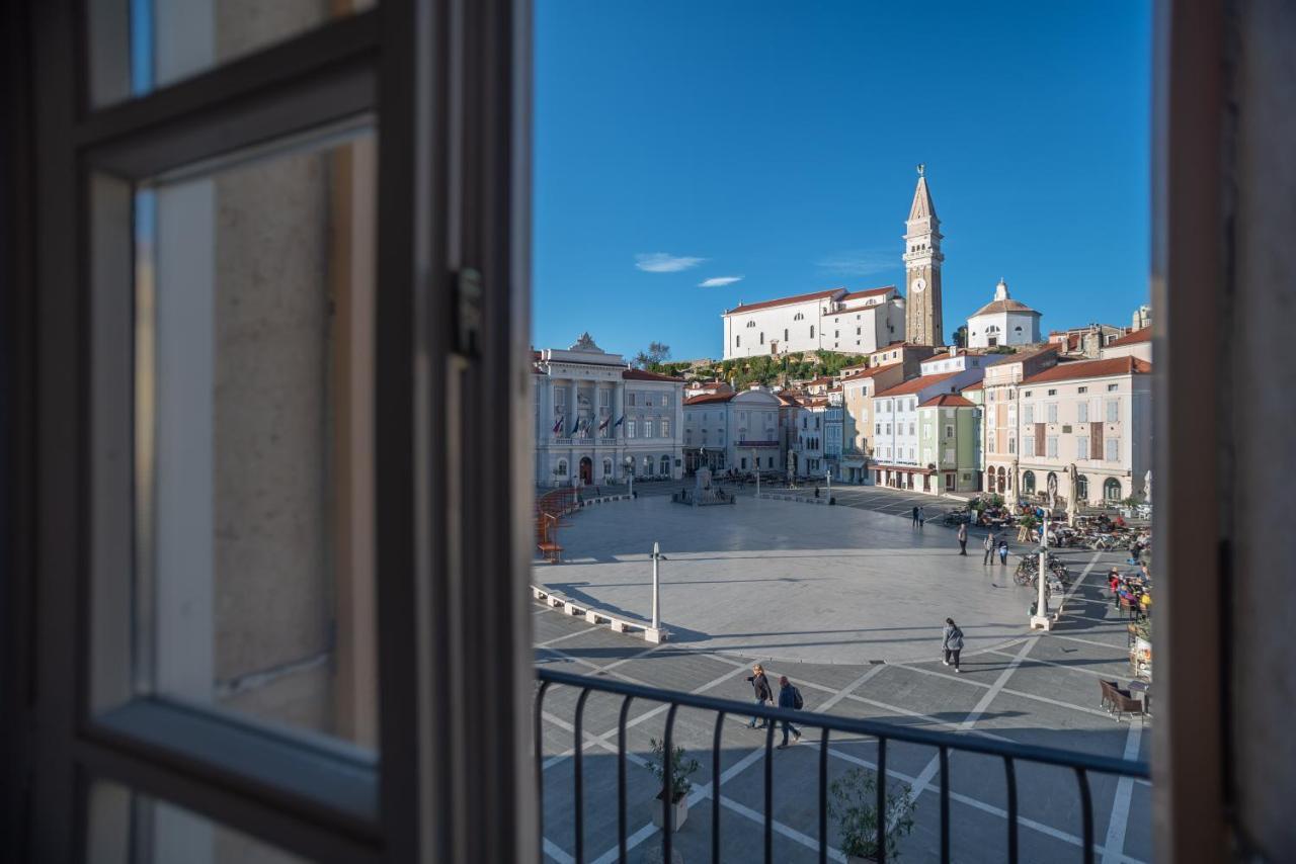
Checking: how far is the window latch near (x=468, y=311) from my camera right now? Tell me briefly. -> It's roughly 0.667 meters from the lens.
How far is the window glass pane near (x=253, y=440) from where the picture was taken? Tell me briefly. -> Approximately 0.701 meters.
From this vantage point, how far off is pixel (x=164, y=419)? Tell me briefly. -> 0.695 meters from the camera.
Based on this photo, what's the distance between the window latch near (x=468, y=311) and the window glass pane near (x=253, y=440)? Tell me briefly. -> Around 0.233 meters, point to point.
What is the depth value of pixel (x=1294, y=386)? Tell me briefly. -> Looks like 0.648 meters.
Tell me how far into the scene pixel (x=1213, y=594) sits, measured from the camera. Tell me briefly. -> Roughly 0.653 meters from the viewpoint.
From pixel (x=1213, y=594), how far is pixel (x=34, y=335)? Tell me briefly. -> It comes to 1.040 meters.
